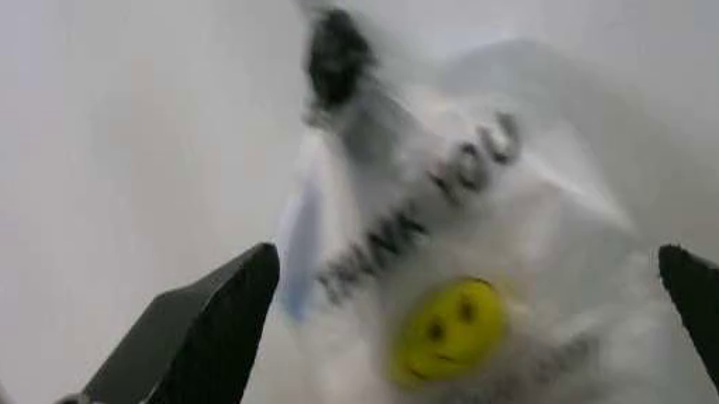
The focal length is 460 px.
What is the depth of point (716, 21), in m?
0.349
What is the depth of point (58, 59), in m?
0.534
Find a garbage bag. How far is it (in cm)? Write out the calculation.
Pixel: (465, 331)
Endpoints: (300, 346), (611, 189)
Size in the image = sqrt((611 - 300)**2 + (346 - 189)**2) = 348 px
Real size ~ 32.9 cm
Depth = focal length * real size / size in the image = 460 * 32.9 / 348 = 43.5 cm
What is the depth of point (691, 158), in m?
0.380
